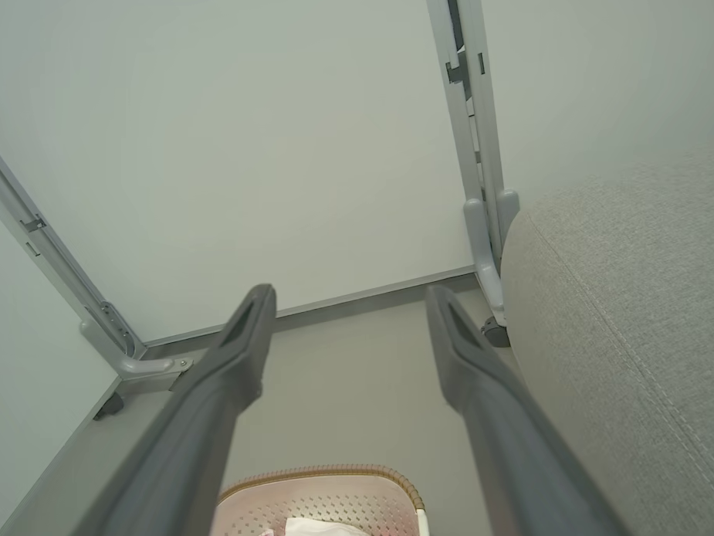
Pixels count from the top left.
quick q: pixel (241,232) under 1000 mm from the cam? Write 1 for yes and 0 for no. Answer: 1
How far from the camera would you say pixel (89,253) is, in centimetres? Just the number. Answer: 90.6
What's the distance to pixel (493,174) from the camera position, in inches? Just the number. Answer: 30.3
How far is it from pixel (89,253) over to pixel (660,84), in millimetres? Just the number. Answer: 1264
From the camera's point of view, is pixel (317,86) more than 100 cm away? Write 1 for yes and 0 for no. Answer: 0
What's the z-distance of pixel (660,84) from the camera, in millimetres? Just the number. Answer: 671
